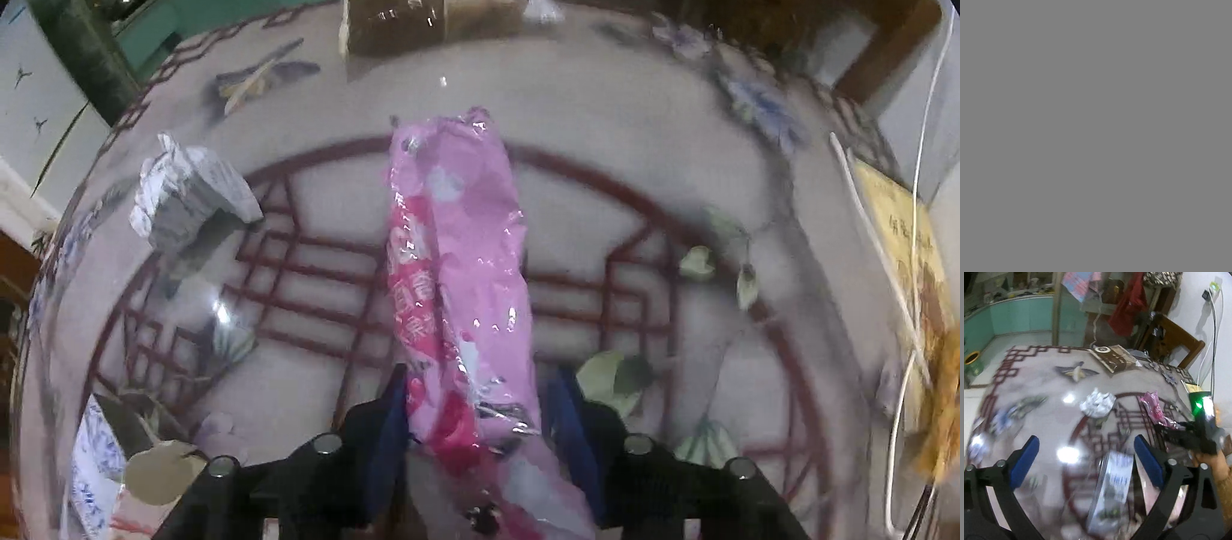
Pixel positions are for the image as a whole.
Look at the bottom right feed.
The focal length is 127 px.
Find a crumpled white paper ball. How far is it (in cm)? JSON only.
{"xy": [1097, 404], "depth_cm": 25.6}
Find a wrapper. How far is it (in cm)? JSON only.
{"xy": [1153, 406], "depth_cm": 28.8}
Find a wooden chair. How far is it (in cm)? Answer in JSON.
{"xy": [1176, 342], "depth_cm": 55.5}
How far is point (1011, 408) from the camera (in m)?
0.258
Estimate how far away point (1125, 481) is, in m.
0.173
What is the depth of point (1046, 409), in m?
0.274
